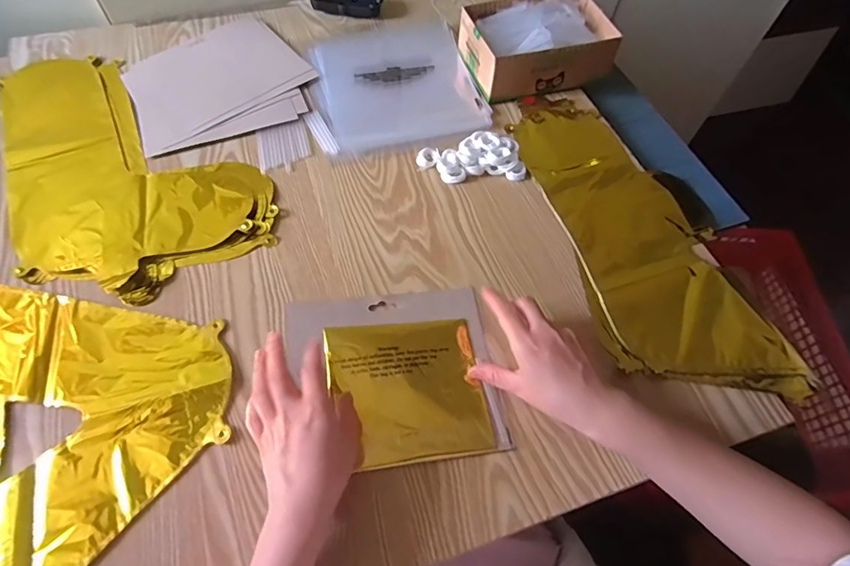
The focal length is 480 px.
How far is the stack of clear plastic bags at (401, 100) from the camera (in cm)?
65.7
